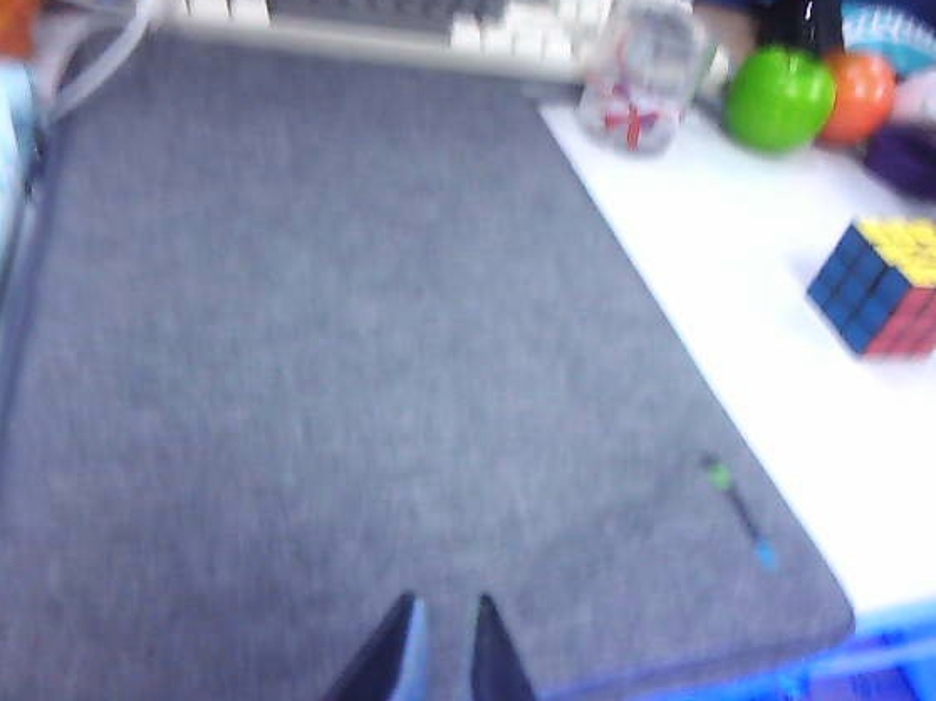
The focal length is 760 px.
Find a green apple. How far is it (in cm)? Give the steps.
Pixel: (780, 101)
Edges: (757, 146), (803, 53)
Apparent size = √((803 − 757)² + (146 − 53)²) = 104 px
Actual size ≈ 7.8 cm
Distance from the camera = focal length × actual size / apparent size = 760 × 7.8 / 104 = 57.0 cm
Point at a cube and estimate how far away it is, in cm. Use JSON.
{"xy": [896, 285], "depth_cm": 41.0}
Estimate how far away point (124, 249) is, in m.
0.32
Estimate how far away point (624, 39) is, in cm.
51.1
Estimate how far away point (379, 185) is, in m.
0.40
